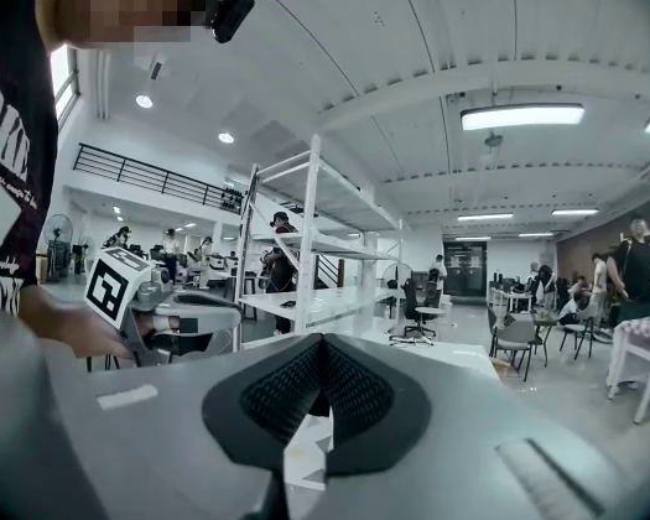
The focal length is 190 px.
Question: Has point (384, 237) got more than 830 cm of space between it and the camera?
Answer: No

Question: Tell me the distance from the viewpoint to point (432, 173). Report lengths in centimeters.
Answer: 272.7 cm

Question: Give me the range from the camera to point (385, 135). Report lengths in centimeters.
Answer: 198.5 cm

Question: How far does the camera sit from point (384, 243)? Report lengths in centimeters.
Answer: 568.0 cm

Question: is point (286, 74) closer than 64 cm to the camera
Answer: No

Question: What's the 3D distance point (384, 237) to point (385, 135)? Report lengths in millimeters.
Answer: 3972 mm

